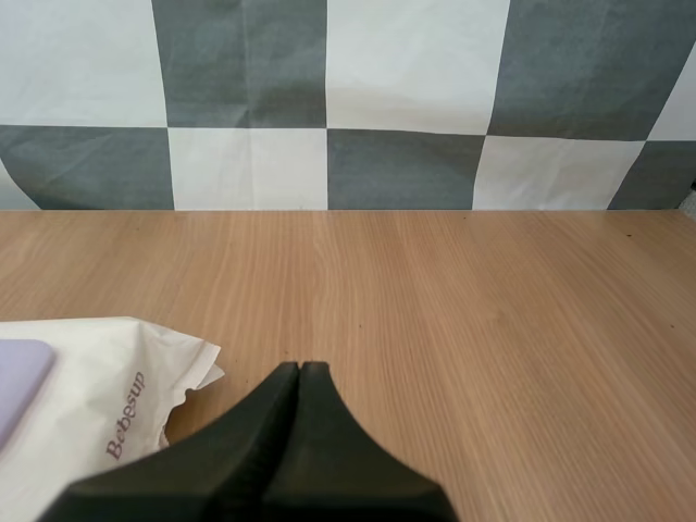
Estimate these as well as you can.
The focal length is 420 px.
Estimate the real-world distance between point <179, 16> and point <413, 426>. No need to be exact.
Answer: 388 mm
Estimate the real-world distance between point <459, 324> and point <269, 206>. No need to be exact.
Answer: 235 mm
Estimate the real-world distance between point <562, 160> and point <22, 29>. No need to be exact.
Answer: 514 mm
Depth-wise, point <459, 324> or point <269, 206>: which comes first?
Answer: point <459, 324>
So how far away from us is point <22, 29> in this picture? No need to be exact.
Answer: 364 mm
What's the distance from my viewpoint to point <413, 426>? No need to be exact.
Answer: 236 mm
